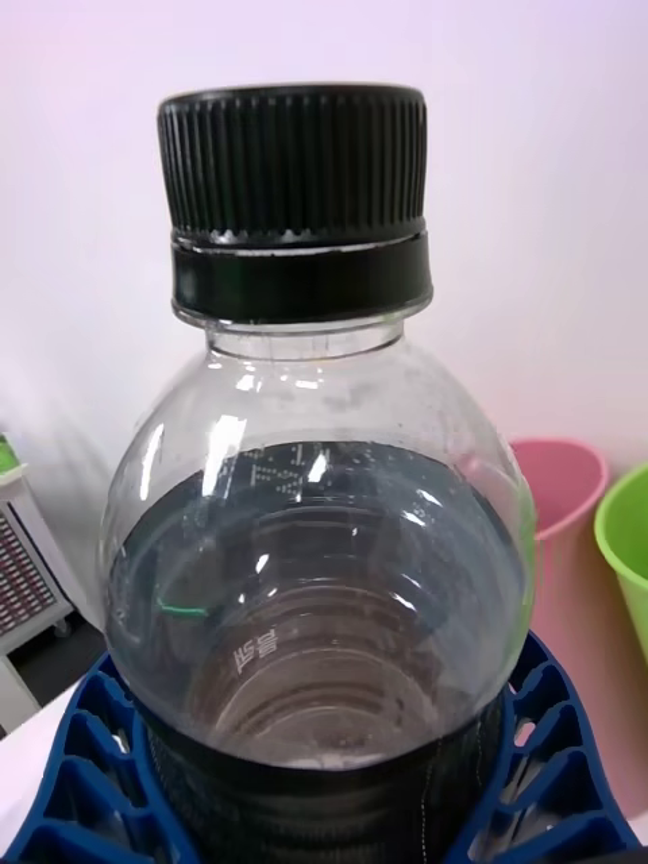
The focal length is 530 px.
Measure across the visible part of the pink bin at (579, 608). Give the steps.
Actual size ≈ 23.8 cm
Opposite edges: (549, 439), (620, 804)
Size in the image = √((620 - 549)² + (804 - 439)²) = 372 px
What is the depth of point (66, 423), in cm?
114.7
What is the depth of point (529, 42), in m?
0.303
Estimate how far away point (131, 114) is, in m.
0.542
